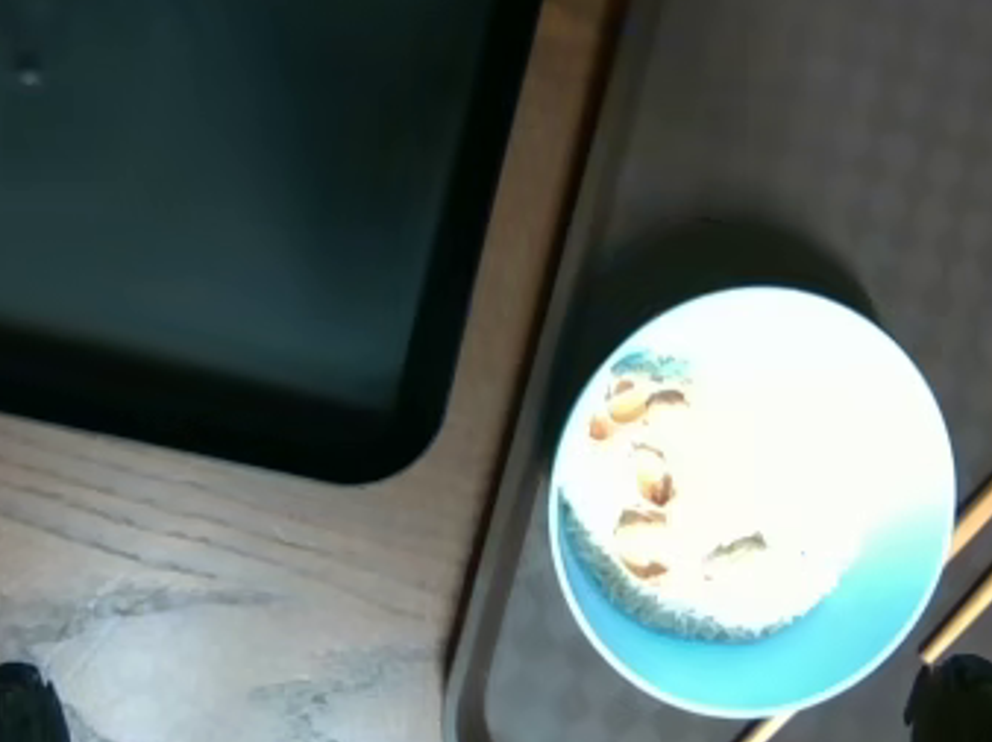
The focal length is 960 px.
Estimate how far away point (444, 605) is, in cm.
30.3
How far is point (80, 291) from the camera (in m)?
0.276
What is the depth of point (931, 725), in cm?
9.1
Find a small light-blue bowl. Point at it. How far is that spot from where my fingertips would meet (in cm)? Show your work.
Where the fingertips would meet: pixel (470, 714), depth ≈ 9.5 cm
Small light-blue bowl: pixel (861, 414), depth ≈ 28.8 cm
Ahead = object depth - fingertip depth = 28.8 - 9.5 = 19.3 cm
Right of the fingertips ≈ 11.6 cm
Down from the fingertips ≈ -2.2 cm
Straight-line distance = √(ahead² + right² + down²) = √(19.3² + 11.6² + (-2.2)²) = 22.6 cm
